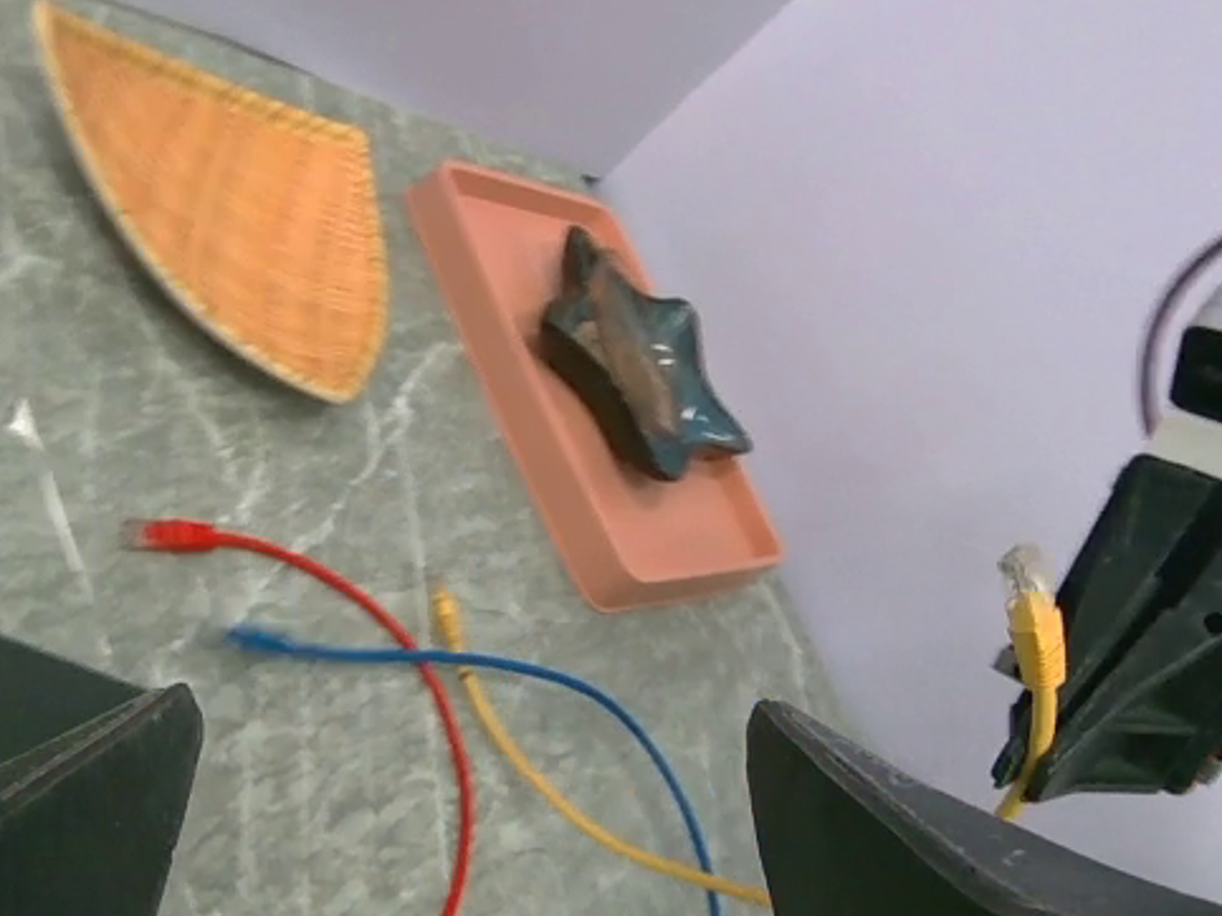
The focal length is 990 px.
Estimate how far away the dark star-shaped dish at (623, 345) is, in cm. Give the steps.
Real size ≈ 17.7 cm
Edge pixels: (562, 259), (707, 451)
Apparent size = √((707 - 562)² + (451 - 259)²) = 241 px
Distance = focal length × real size / apparent size = 990 × 17.7 / 241 = 72.7 cm
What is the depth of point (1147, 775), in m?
0.332
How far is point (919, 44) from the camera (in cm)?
76.6
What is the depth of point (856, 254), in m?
0.818
